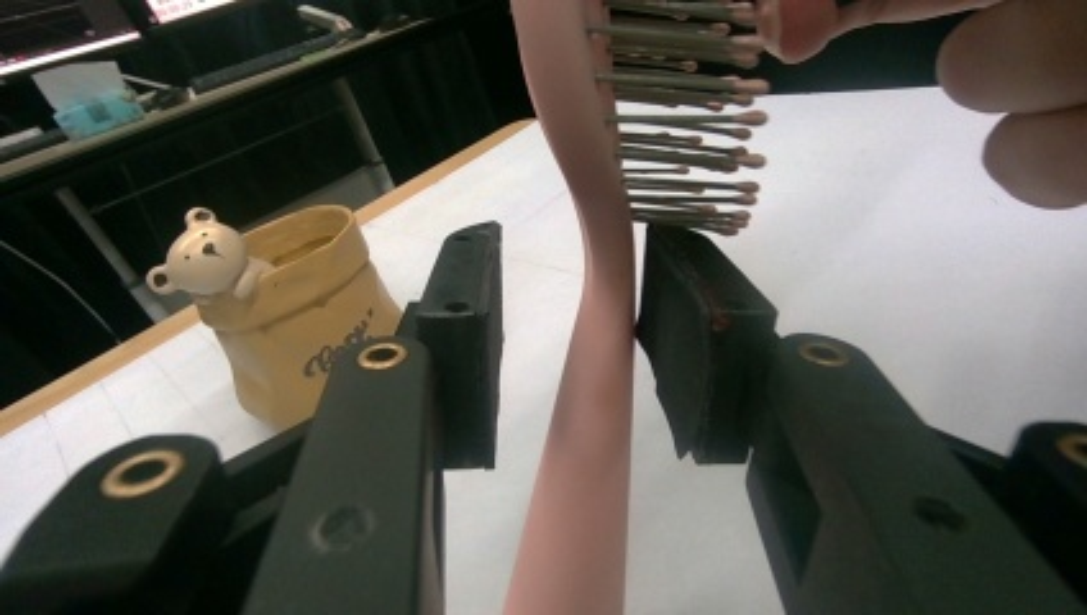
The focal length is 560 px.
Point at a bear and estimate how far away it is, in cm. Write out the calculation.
Pixel: (208, 267)
Edge pixels: (189, 292), (237, 232)
Span in the image = √((237 - 189)² + (292 - 232)²) = 77 px
Actual span ≈ 2.8 cm
Distance = focal length · actual span / span in the image = 560 · 2.8 / 77 = 20.4 cm
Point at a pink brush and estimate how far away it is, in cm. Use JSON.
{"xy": [637, 152], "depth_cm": 9.2}
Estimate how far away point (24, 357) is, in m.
1.264
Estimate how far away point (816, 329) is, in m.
0.228
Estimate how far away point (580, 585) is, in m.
0.096
